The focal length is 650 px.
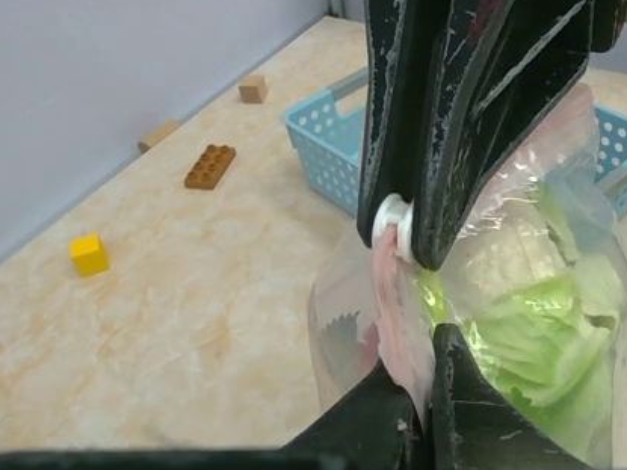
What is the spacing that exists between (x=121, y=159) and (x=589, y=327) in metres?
0.704

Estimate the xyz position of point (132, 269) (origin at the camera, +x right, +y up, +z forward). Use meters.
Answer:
(-0.164, -0.033, 0.642)

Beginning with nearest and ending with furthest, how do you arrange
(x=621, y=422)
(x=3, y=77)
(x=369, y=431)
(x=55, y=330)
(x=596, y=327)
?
(x=369, y=431), (x=596, y=327), (x=621, y=422), (x=55, y=330), (x=3, y=77)

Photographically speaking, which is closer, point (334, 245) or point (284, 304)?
point (284, 304)

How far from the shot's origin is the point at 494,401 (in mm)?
96

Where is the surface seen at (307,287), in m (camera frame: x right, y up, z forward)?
(-0.003, -0.047, 0.585)

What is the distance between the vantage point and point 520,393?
159 millimetres

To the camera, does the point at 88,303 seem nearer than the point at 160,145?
Yes

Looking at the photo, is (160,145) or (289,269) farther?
(160,145)

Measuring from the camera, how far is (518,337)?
165mm

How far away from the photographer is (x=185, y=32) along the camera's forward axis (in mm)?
825

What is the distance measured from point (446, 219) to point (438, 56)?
0.037 meters

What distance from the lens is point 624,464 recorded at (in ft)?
1.341

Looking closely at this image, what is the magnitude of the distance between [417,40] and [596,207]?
85mm

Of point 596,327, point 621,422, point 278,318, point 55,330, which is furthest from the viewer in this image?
point 55,330

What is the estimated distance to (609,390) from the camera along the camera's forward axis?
18.2 cm

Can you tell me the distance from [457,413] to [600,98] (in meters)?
0.730

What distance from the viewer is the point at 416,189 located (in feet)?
0.487

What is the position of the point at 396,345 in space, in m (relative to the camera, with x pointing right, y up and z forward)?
(0.016, -0.020, 0.119)

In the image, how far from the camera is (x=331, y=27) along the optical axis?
95.6cm

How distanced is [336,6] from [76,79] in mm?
450

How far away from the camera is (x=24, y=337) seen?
602 millimetres

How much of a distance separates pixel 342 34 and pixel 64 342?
22.45 inches
